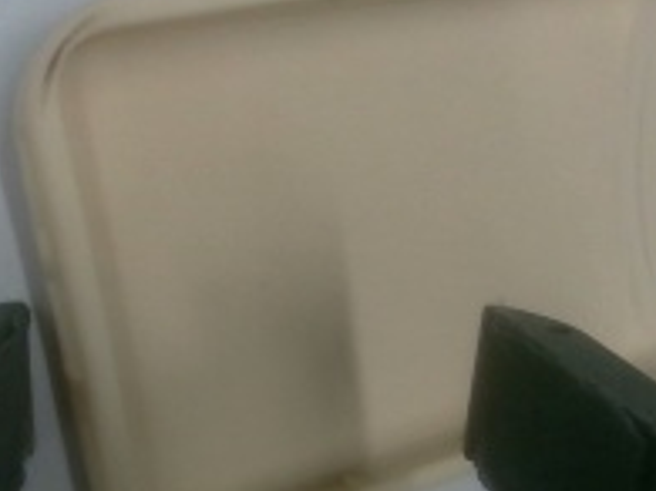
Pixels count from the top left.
The camera sees the spot at (18,277) at a depth of 0.098 metres.
The 3D distance between the spot at (371,220) and the spot at (18,277) comes to 0.059 metres.
From the lens, the spot at (563,173) is about 0.147 metres away.
